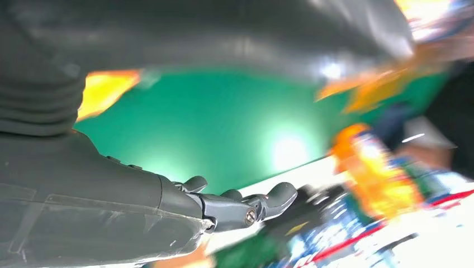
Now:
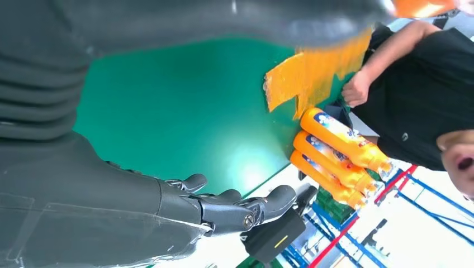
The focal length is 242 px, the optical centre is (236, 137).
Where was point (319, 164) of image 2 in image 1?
[360, 167]
